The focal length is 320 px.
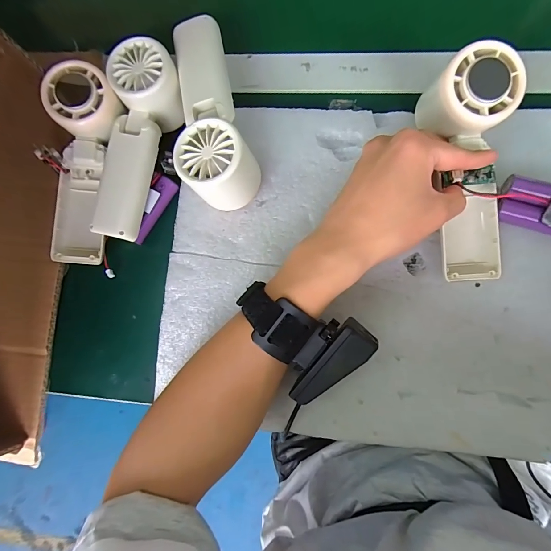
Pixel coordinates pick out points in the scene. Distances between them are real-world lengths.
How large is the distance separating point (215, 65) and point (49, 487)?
129.4cm

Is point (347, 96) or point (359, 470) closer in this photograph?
point (347, 96)

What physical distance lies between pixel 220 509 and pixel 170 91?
1.048 metres

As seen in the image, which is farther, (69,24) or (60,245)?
(69,24)

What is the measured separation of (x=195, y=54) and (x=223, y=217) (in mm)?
136

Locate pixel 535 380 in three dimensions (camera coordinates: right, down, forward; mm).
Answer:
(199, 80, 241)

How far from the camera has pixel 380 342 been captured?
0.845 feet

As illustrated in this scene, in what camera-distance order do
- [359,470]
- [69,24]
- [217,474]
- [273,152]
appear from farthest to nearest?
1. [69,24]
2. [359,470]
3. [273,152]
4. [217,474]

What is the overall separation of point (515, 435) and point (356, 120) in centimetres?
28.2

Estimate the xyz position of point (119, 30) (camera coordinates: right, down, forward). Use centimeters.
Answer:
(-22.9, -36.0, 46.4)

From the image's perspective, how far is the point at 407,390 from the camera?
0.249 m

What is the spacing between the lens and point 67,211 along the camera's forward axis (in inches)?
11.26

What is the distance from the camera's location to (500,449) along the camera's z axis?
0.231m

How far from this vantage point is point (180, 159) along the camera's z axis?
237 mm

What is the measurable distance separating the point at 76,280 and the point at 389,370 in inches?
11.33

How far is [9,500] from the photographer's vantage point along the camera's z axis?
3.178 ft

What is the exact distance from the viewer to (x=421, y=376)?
25.0 centimetres

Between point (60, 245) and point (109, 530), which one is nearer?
point (109, 530)

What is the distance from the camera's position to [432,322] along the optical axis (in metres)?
0.257

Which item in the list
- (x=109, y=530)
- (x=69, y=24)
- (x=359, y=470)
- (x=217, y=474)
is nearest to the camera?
(x=109, y=530)

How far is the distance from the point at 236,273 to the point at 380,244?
0.128 metres

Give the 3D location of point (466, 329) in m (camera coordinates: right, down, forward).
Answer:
(0.152, 0.043, 0.253)

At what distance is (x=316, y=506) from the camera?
0.345 metres
